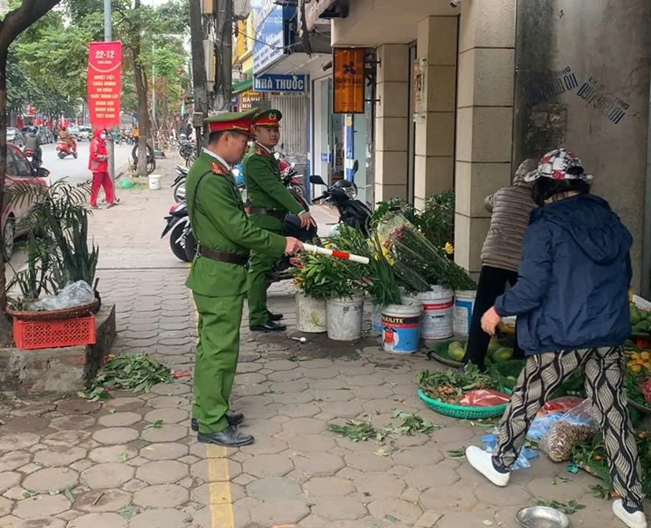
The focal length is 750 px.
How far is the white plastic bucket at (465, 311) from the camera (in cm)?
603.9
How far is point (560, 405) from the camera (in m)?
4.31
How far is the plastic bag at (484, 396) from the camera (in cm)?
461.3
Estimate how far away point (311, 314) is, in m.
6.45
